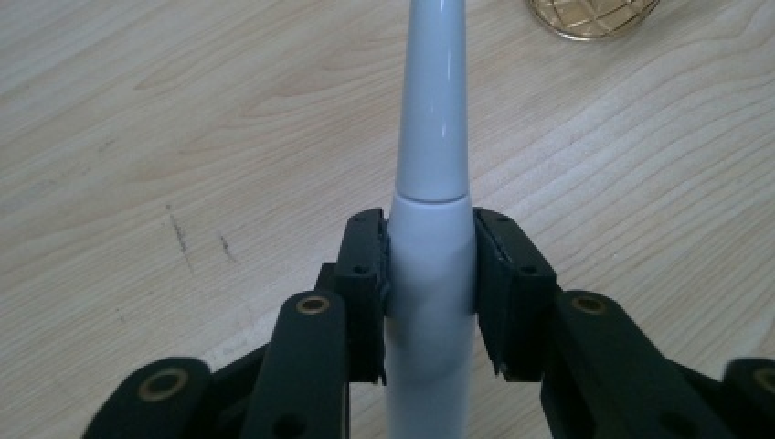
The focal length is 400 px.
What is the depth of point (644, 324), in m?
0.175
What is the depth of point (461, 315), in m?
0.096
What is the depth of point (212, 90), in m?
0.230
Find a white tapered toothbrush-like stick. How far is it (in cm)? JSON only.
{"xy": [428, 324], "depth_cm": 9.5}
